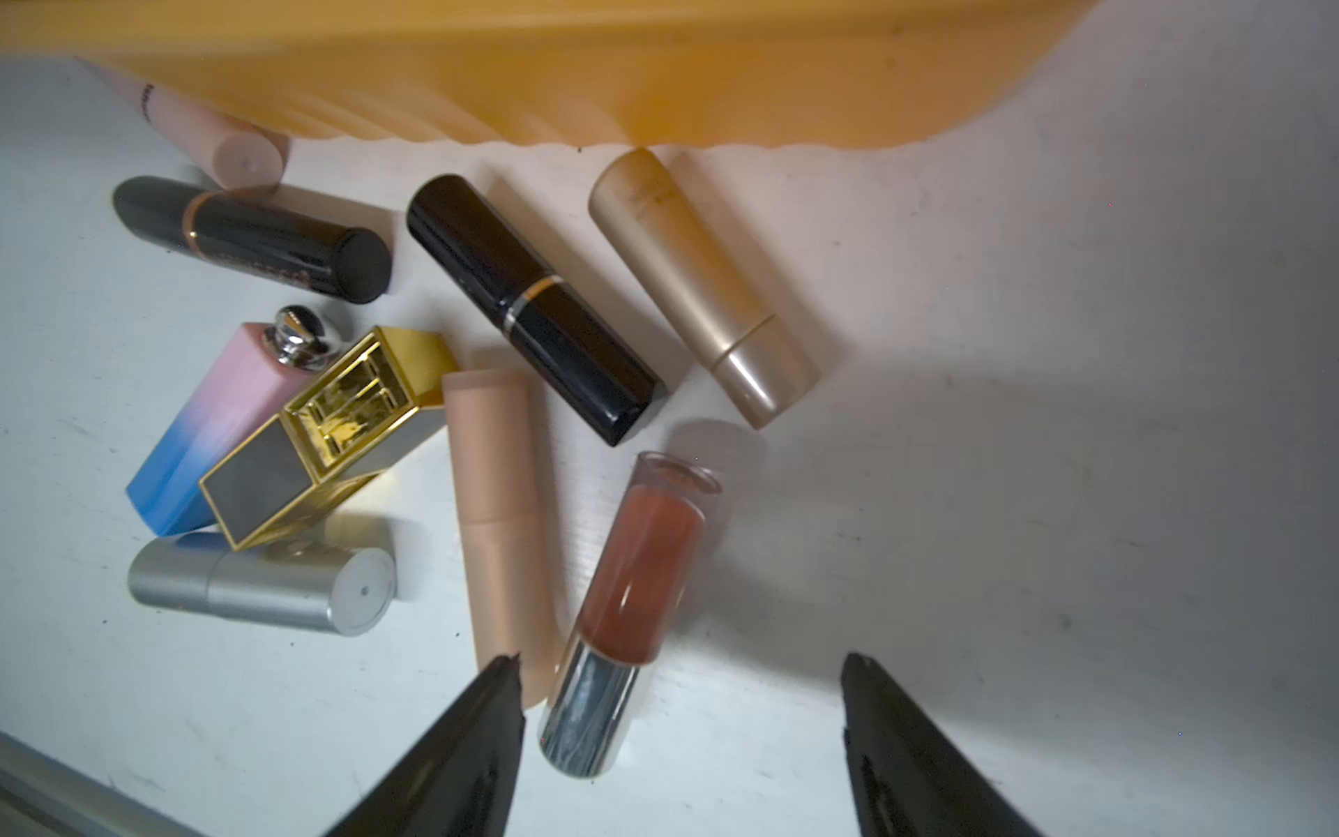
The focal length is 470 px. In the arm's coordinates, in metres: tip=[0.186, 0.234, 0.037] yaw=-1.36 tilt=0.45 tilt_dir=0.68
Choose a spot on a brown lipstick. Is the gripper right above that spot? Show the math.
Brown lipstick: pixel (643, 573)
Going straight down, the gripper lands at: (701, 607)
Error right in the picture ≈ -0.011 m
Error up in the picture ≈ 0.016 m
Picture right, in the arm's axes = (cos(yaw), sin(yaw)) = (cos(-1.36), sin(-1.36)) = (0.209, -0.978)
Picture up, in the arm's axes = (-sin(yaw), cos(yaw)) = (0.978, 0.209)
Move = error right × picture right + error up × picture up = -0.011 × (0.209, -0.978) + 0.016 × (0.978, 0.209) = (0.013, 0.014) m
Target = tip + move = (0.186, 0.234) + (0.013, 0.014) = (0.199, 0.248) m
Distance to move = √(0.013² + 0.014²) = 0.019 m
Lined up (within 0.02 m)? 0.019 < 0.02, so yes
